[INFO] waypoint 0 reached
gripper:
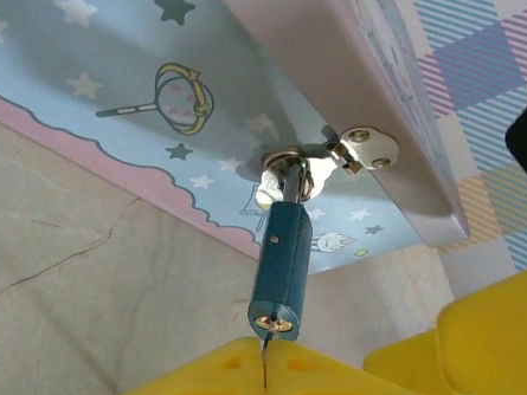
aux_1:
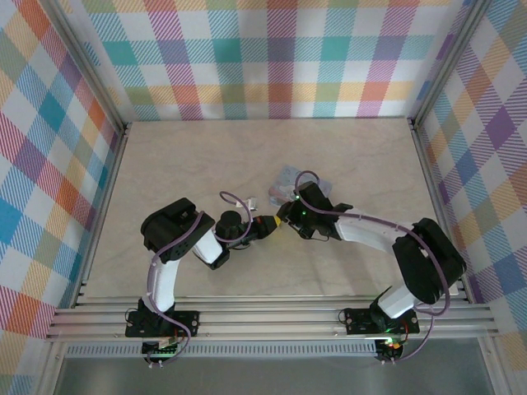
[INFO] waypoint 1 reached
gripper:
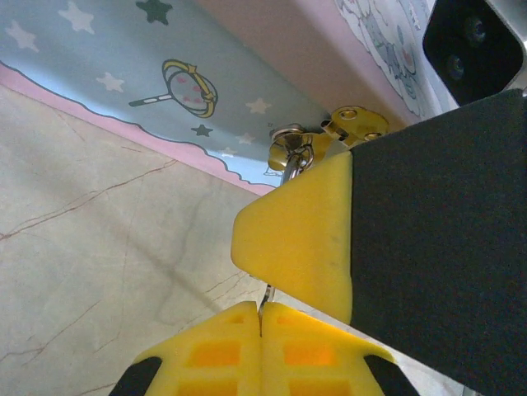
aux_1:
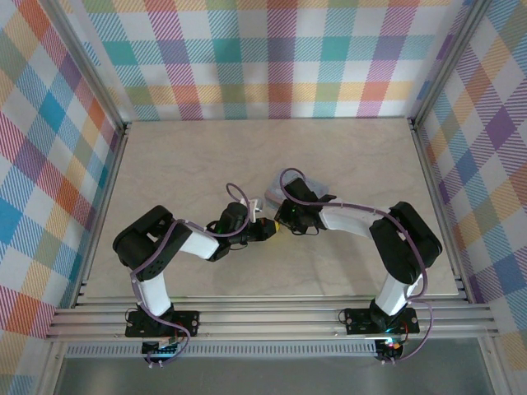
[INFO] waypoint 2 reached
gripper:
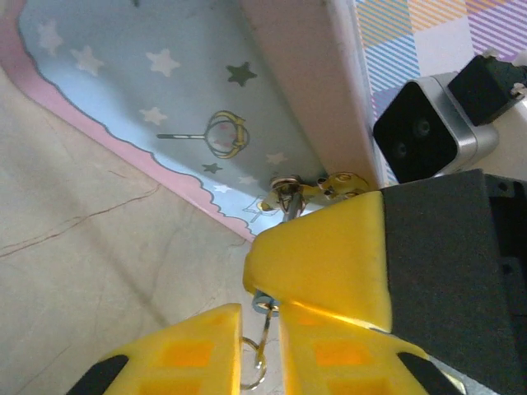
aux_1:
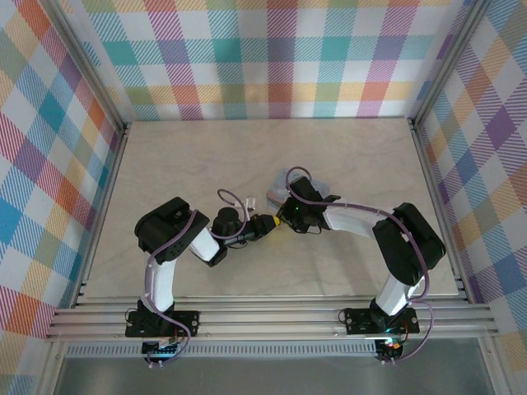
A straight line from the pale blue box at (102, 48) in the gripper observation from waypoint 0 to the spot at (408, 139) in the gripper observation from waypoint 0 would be 7.3cm long.
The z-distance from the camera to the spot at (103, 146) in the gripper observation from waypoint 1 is 10.3cm.
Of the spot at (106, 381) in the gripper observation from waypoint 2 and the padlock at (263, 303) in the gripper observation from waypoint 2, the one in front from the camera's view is the spot at (106, 381) in the gripper observation from waypoint 2.
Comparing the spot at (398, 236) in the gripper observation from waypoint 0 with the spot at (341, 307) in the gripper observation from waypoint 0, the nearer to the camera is the spot at (398, 236) in the gripper observation from waypoint 0.
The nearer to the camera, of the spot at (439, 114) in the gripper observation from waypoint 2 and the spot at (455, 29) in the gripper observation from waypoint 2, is the spot at (439, 114) in the gripper observation from waypoint 2.
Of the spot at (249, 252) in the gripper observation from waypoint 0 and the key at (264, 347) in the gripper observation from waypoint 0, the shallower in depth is the key at (264, 347) in the gripper observation from waypoint 0.
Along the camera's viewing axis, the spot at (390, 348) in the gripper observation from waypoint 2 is 6.5cm out.
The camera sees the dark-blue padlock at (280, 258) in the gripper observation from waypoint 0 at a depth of 10.2cm.
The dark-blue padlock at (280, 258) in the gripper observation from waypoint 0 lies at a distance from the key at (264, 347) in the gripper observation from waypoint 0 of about 2.1cm.
